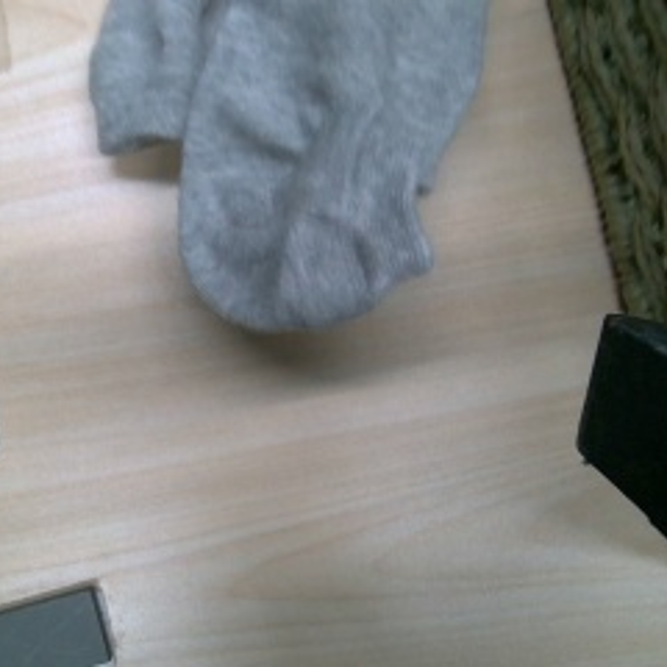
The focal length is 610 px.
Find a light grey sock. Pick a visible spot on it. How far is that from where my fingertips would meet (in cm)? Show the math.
Where the fingertips would meet: at (298, 344), depth ~ 11.2 cm
Light grey sock: at (337, 87), depth ~ 15.4 cm
Ahead = object depth - fingertip depth = 15.4 - 11.2 = 4.2 cm
Right of the fingertips ~ 1.4 cm
Down from the fingertips ~ -6.5 cm
Distance = sqrt(ahead**2 + right**2 + down**2) = sqrt(4.2**2 + 1.4**2 + (-6.5)**2) = 7.9 cm
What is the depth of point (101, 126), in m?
0.172
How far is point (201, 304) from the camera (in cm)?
17.1
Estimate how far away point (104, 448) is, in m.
0.169
